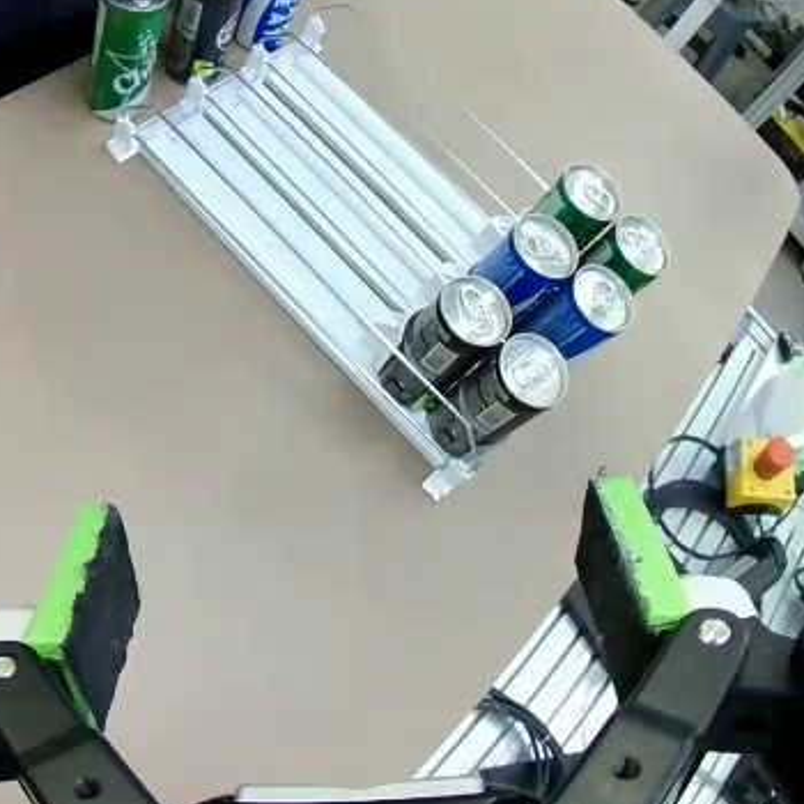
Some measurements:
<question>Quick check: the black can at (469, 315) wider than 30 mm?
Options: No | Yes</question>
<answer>Yes</answer>
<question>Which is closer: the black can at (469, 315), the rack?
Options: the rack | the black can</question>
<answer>the black can</answer>
